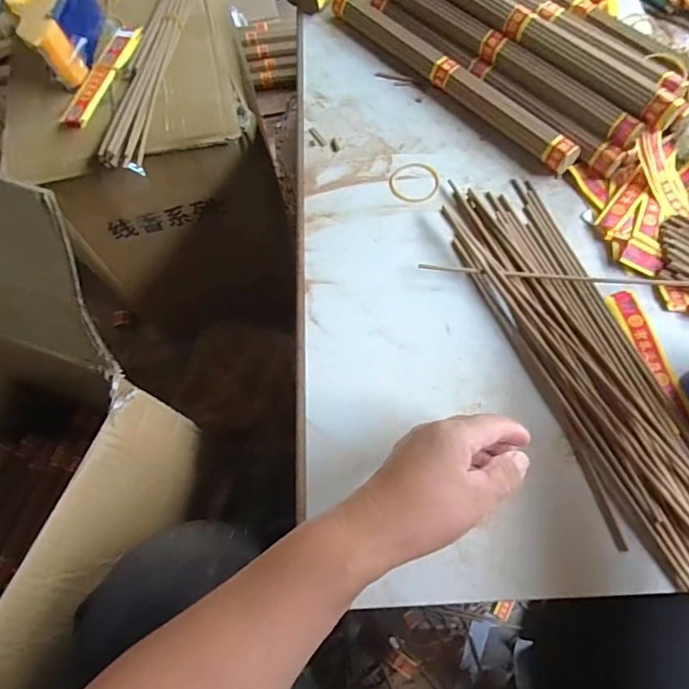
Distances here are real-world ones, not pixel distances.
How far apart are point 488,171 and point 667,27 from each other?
283 millimetres

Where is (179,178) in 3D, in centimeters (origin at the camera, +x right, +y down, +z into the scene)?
(-19.1, -19.3, 59.2)

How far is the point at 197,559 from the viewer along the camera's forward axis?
1.092 feet

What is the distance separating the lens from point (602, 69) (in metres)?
0.439

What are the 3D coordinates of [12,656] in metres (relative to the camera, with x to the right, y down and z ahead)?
(-0.236, 0.222, 0.360)

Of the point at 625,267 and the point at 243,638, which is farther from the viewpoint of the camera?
the point at 625,267

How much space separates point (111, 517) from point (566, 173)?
0.497m

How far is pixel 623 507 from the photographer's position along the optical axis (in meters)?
0.338

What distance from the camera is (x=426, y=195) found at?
0.459 meters

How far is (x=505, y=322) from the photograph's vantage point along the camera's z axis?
403mm

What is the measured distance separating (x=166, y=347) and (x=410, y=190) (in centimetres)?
62.8

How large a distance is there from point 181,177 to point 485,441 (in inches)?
18.83

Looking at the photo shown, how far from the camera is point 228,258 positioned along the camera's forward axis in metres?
0.712

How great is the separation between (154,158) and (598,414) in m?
0.505

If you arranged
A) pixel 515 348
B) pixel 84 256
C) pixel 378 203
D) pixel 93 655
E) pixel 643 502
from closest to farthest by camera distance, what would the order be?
pixel 93 655 → pixel 643 502 → pixel 515 348 → pixel 378 203 → pixel 84 256

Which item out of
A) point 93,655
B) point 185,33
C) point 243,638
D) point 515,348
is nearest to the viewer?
point 243,638

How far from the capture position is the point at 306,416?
380 millimetres

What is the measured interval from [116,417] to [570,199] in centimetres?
43.4

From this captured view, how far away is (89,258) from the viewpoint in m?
0.674

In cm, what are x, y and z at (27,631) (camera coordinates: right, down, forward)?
(-22.9, 20.8, 36.8)

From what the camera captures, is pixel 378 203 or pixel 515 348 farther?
pixel 378 203

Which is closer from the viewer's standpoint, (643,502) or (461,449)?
(461,449)

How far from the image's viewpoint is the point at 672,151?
1.509ft
